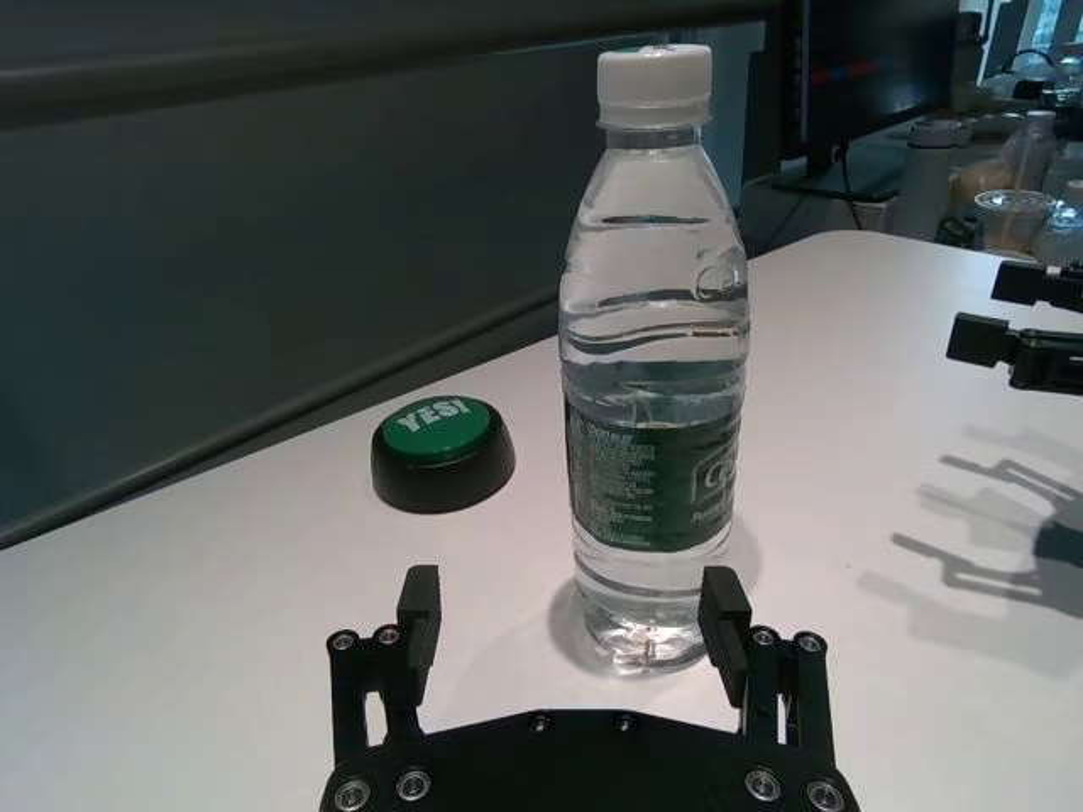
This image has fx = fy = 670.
open gripper how much for the bottle located at <655, 283>? Roughly is fine.
Answer:
Close to 6 cm.
Give me the depth of the bottle located at <655, 283>. Roughly is fine.
Answer:
19 cm or so.
